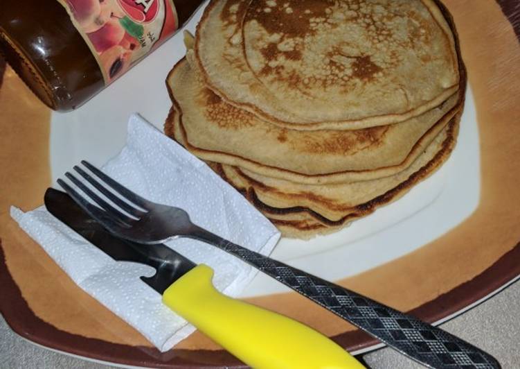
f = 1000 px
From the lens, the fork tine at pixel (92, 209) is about 0.47 m away.
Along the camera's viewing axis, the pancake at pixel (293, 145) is 0.46 m out.
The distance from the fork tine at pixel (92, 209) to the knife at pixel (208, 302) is 0.08 m.
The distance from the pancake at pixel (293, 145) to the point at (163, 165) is 0.07 m.
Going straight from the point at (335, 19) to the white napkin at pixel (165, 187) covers 0.12 m.
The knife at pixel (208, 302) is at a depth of 0.43 m.
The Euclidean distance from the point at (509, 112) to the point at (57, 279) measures 0.23 m.
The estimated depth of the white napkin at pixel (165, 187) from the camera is 0.48 m.
